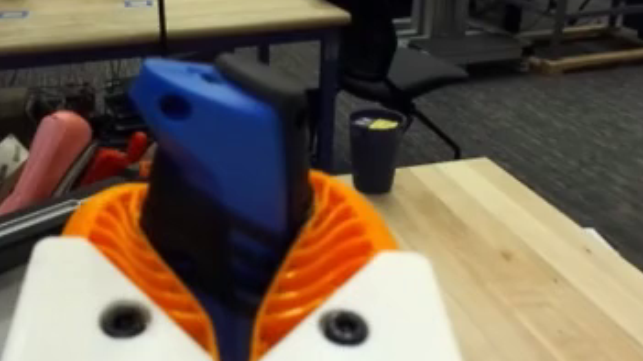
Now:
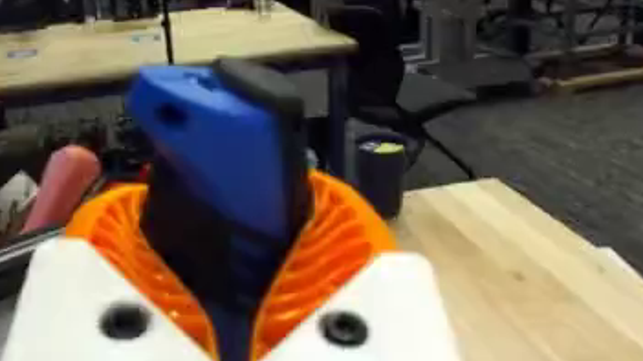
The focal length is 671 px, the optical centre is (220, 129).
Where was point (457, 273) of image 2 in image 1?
[445, 251]
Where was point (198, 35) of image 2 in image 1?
[191, 2]
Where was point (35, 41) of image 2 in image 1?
[25, 2]
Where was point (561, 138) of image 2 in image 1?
[547, 117]
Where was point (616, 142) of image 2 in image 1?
[601, 123]
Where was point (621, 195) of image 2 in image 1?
[604, 176]
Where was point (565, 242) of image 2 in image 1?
[553, 223]
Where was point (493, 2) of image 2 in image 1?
out of view
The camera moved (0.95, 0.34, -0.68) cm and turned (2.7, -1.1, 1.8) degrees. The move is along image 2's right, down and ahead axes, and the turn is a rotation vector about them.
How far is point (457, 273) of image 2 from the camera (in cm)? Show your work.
Match in image 1: (445, 251)
Lens distortion: small
With the camera's turn undone = (445, 251) rotated by (-2.7, 1.1, -1.8) degrees = (466, 277)
Disparity in x = 466 - 457 = 9 px, too small to triangulate
Estimated depth ≈ 78.7 cm
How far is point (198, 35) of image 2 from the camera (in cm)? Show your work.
Match in image 1: (191, 2)
Lens distortion: small
With the camera's turn undone = (191, 2) rotated by (-2.7, 1.1, -1.8) degrees = (201, 35)
Disparity in x = 201 - 198 = 3 px, too small to triangulate
Estimated depth ≈ 257.3 cm
